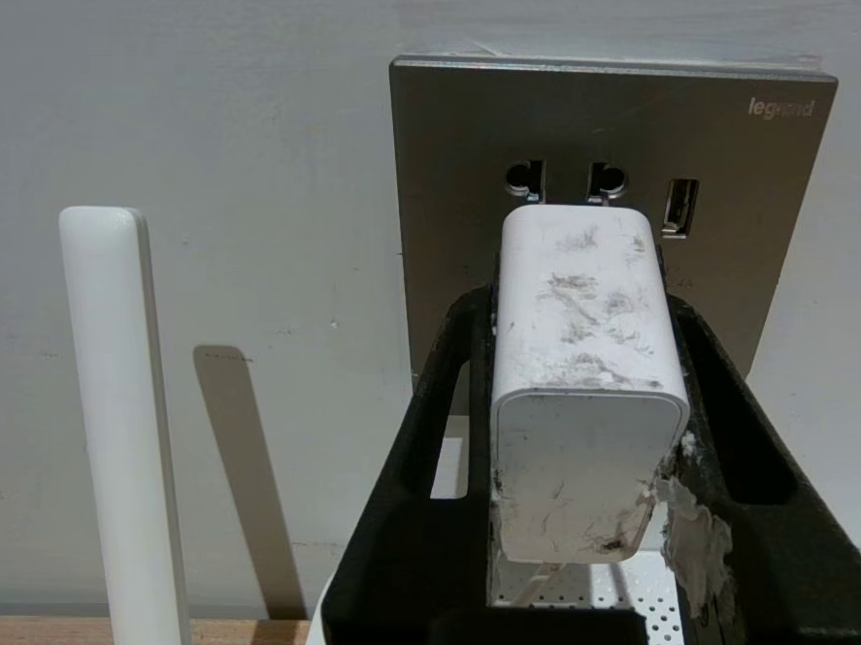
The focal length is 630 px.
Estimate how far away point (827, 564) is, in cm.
6.9
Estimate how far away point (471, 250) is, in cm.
13.3
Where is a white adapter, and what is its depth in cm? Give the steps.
Pixel: (587, 399)
Endpoints: (493, 383), (683, 383)
Size in pixels = 683 - 493 = 190 px
Actual size ≈ 2.7 cm
Distance from the camera = focal length * actual size / size in pixels = 630 * 2.7 / 190 = 9.0 cm
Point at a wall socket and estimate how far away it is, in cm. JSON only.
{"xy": [704, 132], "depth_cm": 12.0}
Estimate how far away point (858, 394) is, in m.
0.170
